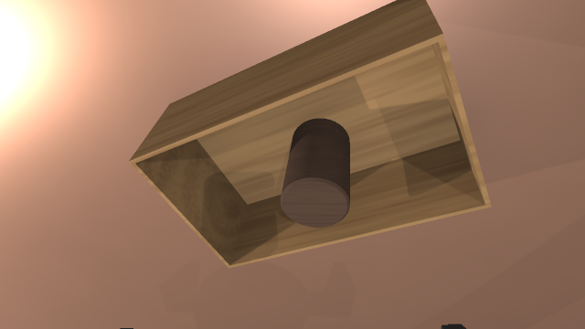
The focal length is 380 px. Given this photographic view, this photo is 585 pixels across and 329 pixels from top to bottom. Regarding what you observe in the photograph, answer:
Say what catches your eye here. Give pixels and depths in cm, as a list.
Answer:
- cylinder [317, 175]: 16.4 cm
- bin [375, 114]: 19.5 cm

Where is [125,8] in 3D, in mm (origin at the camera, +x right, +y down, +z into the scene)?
(-78, -73, 178)

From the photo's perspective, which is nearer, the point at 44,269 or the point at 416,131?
the point at 416,131

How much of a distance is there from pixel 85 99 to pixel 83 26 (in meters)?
0.043

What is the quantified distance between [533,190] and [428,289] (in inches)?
4.36

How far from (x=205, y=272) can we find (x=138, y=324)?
12.9cm

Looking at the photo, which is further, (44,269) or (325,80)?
(44,269)

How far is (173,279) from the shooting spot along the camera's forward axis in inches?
12.53

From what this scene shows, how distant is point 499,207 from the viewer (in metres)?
0.229

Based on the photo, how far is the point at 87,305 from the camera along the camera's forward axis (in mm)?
364

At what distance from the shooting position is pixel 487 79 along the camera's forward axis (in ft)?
0.589

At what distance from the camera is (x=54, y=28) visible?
18.9 centimetres

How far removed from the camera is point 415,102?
0.188 metres

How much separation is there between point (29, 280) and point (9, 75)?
222 mm

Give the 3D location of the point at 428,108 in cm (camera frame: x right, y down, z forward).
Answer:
(6.7, -2.8, 18.9)

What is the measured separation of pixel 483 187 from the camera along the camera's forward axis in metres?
0.157

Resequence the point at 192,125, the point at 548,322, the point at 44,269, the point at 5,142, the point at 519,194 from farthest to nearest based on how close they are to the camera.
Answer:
the point at 44,269 → the point at 548,322 → the point at 5,142 → the point at 519,194 → the point at 192,125

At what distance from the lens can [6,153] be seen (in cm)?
24.7
